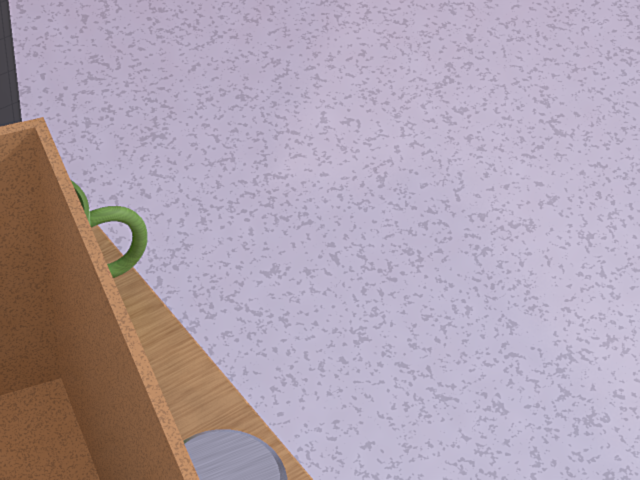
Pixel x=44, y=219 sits 84.6 centimeters from the camera.
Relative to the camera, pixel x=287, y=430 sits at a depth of 205.9 centimeters.
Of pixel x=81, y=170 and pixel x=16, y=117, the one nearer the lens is pixel x=16, y=117.
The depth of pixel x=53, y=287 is 88.2 centimeters.
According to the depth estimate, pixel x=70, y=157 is 237.8 centimeters from the camera.
